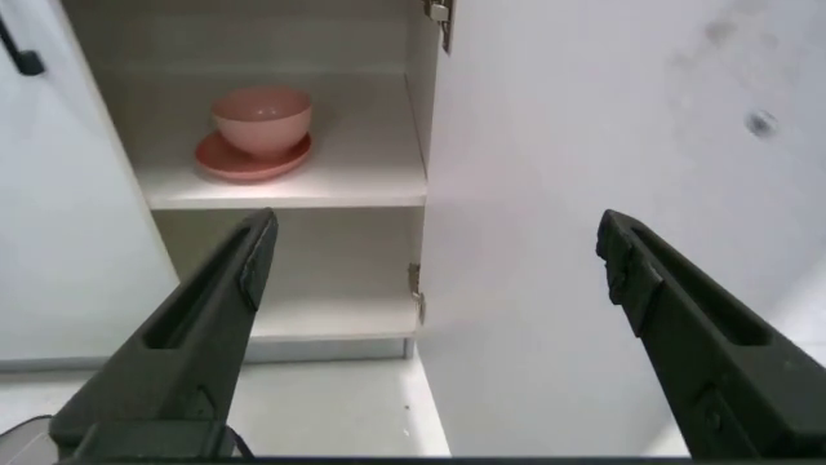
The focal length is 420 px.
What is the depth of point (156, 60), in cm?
82.0
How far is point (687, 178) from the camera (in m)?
0.179
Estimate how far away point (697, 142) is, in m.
0.171
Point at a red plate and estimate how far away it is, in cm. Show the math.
Location: (249, 162)
Edges: (195, 154), (303, 160)
Size in pixels = sqrt((303 - 195)^2 + (160 - 154)^2) = 108 px
Actual size ≈ 15.1 cm
Depth = focal length * actual size / size in pixels = 420 * 15.1 / 108 = 58.7 cm
